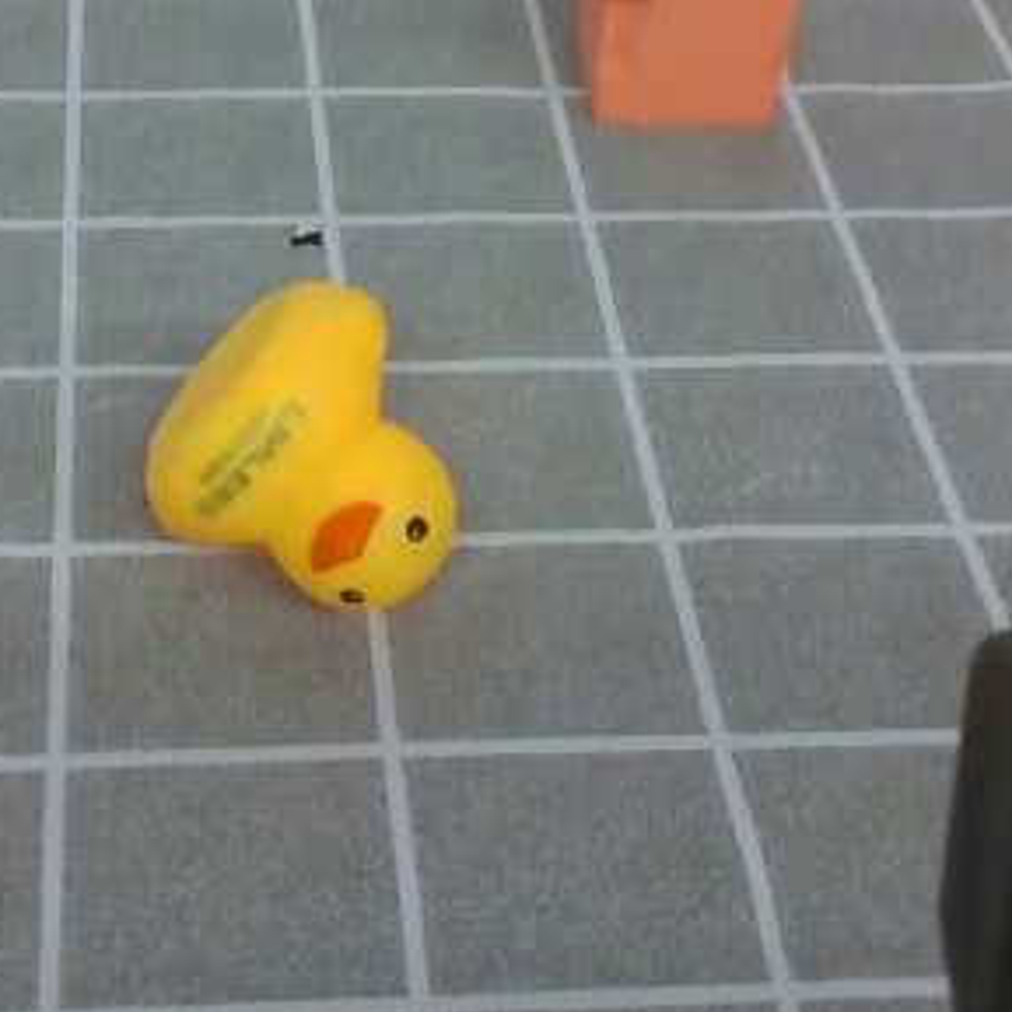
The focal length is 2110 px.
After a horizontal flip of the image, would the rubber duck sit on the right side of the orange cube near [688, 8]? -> yes
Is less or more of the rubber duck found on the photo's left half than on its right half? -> more
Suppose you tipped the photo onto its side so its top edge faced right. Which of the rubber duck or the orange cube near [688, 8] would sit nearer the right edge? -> the orange cube
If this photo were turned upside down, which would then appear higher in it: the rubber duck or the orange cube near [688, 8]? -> the rubber duck
